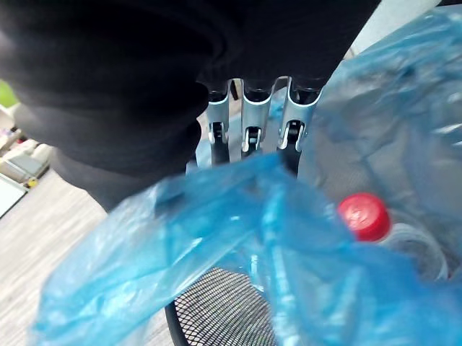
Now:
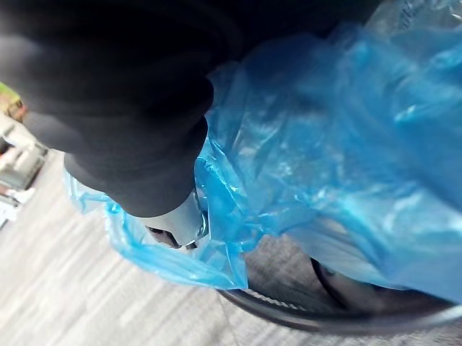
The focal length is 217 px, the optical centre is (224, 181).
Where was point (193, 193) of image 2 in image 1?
moved
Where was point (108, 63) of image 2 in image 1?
on the gripper
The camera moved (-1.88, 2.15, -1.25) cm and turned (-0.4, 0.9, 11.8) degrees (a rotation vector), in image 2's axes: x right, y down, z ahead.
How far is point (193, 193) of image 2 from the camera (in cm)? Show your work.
In image 1: it moved, so can't triangulate
Depth by eye ≈ 11.1 cm
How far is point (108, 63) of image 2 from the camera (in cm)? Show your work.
In image 1: it moves with the camera, so can't triangulate
Depth by eye ≈ 5.3 cm
